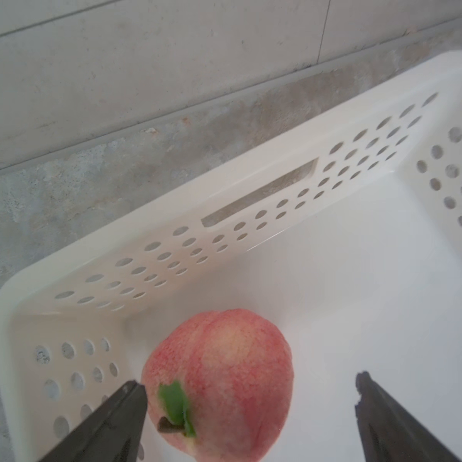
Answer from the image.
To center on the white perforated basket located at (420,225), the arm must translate right.
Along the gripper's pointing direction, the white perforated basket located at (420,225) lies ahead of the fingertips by 0.099 meters.
